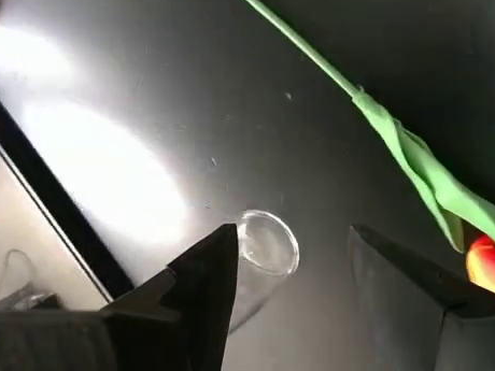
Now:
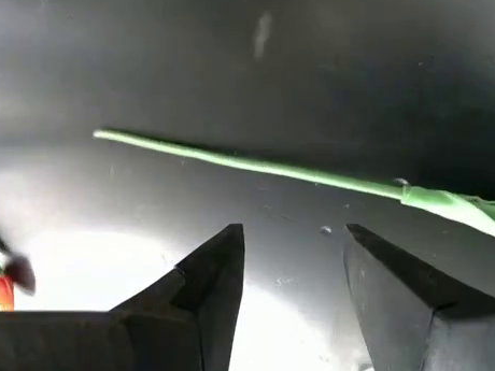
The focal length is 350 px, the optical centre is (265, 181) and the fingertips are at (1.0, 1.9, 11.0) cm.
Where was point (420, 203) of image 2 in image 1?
[363, 106]
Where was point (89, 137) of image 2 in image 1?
out of view
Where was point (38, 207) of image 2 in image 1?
out of view
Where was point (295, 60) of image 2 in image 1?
out of view
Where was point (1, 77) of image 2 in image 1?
out of view
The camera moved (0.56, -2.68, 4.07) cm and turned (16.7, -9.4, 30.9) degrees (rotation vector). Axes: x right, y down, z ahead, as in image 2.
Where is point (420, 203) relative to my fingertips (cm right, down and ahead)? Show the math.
Same point in image 1: (363, 106)
Lens distortion: small
Without the rotation = (363, 106) rotated by (-16.7, 9.4, -30.9) degrees = (393, 148)
Parallax in y = 148 − 203 = -55 px
Pixels from centre = 148 − 181 = -33 px
Depth = (focal length × move down − pixels from centre × move ahead) ÷ parallax = (350 × (-2.68) − (-33) × 4.07) ÷ (-55) = (-938 − (-134.31)) ÷ (-55) = -803.69 ÷ (-55) = 14.6 cm
Right of the camera = (x − centre x) × depth ÷ focal length = (420 − 265) × 14.6 ÷ 350 = 6.5 cm
Down from the camera = (y − centre y) × depth ÷ focal length = (203 − 181) × 14.6 ÷ 350 = 0.9 cm
From the fingertips = (right, down, depth) − fingertips = (6.5, 0.9, 14.6) − (1.0, 1.9, 11.0) = (5.5, -1.0, 3.6) cm
Between the fingers? no
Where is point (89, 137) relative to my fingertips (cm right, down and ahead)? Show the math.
Same point in image 1: out of view, so can't triangulate
Depth ≈ 22.2 cm
Right of the camera = (x − centre x) × depth ÷ focal length = (89 − 265) × 22.2 ÷ 350 = -11.2 cm
Down from the camera = (y − centre y) × depth ÷ focal length = (137 − 181) × 22.2 ÷ 350 = -2.8 cm
From the fingertips = (right, down, depth) − fingertips = (-11.2, -2.8, 22.2) − (1.0, 1.9, 11.0) = (-12.2, -4.7, 11.2) cm
Between the fingers? no
